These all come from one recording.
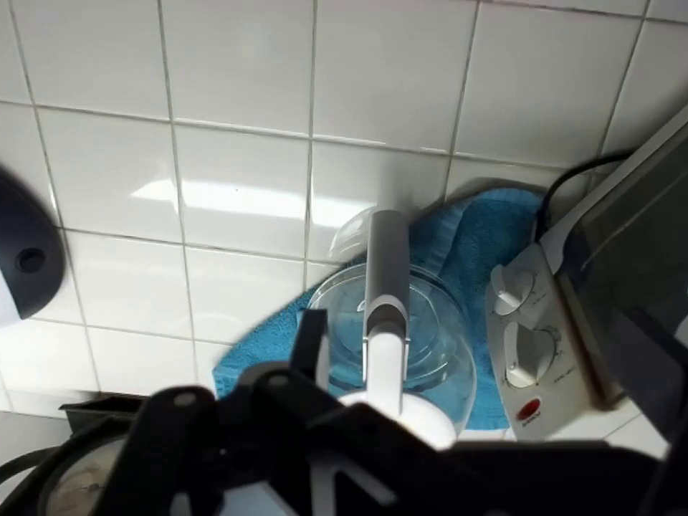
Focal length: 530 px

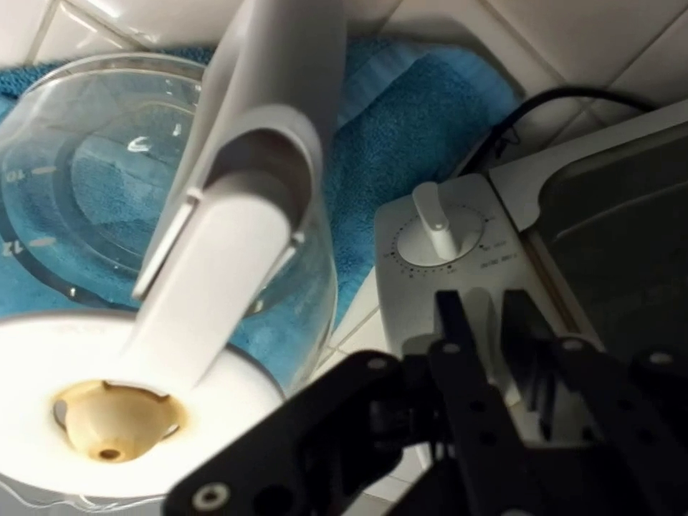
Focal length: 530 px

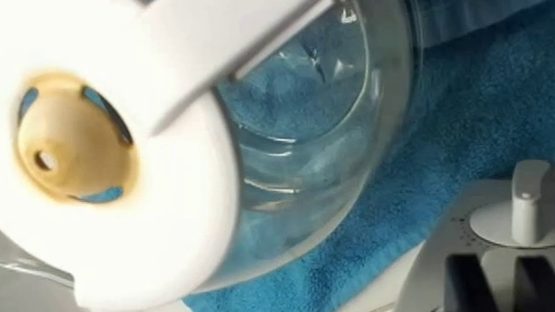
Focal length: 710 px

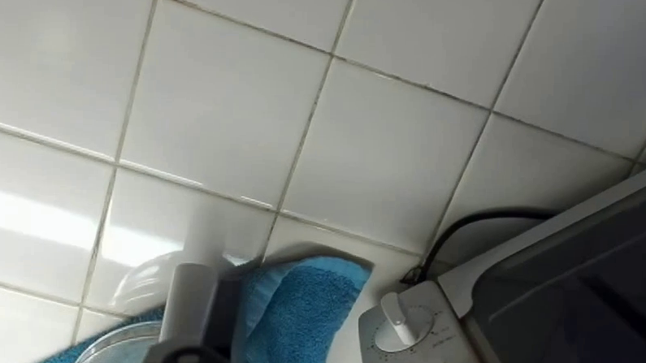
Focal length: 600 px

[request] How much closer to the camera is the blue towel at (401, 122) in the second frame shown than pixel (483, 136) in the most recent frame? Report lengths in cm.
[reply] 14.5cm
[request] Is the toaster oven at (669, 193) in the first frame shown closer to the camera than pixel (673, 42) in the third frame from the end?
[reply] no
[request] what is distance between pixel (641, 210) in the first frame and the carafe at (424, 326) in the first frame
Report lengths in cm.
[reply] about 19.0cm
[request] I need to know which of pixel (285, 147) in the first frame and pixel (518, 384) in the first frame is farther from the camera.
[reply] pixel (285, 147) in the first frame
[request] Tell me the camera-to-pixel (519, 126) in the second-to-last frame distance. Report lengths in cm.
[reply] about 28.6cm
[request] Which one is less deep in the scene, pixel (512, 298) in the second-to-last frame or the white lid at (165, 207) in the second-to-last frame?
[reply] pixel (512, 298) in the second-to-last frame
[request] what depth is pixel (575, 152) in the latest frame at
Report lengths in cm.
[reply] about 41.3cm
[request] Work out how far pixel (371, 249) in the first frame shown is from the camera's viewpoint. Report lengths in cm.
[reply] about 36.0cm
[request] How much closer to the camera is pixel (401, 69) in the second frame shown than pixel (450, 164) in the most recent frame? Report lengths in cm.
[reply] 17.6cm
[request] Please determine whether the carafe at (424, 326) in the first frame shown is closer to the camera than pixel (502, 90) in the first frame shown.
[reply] no
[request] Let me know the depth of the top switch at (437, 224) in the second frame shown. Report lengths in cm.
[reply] about 20.9cm
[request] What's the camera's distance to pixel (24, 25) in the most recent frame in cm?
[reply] about 35.8cm
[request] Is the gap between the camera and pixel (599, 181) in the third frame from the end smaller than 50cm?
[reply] yes
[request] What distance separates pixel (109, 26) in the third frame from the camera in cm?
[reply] about 18.3cm
